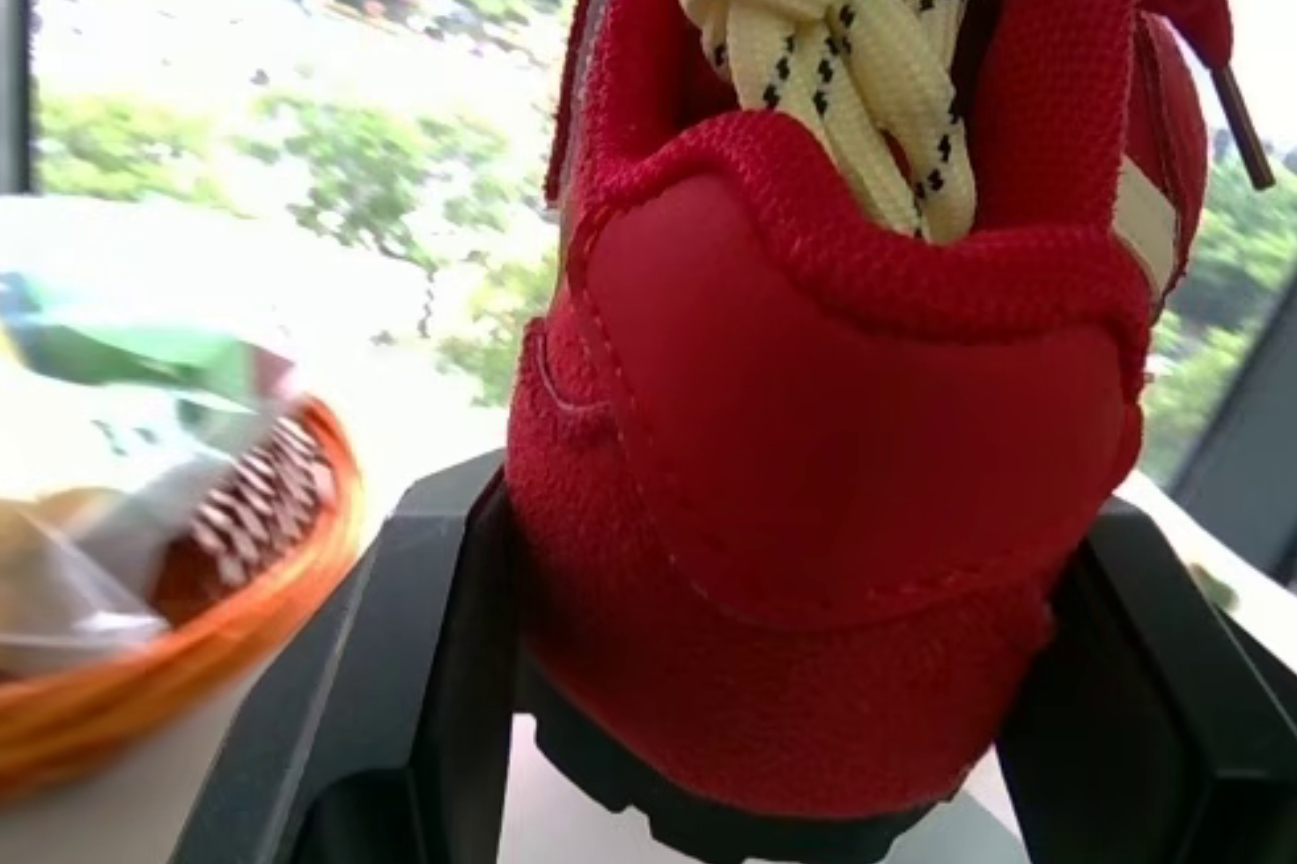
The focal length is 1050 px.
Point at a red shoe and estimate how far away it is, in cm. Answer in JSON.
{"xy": [830, 376], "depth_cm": 6.3}
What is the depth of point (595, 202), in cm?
7.7
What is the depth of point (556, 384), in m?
0.085
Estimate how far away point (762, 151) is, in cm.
6.8
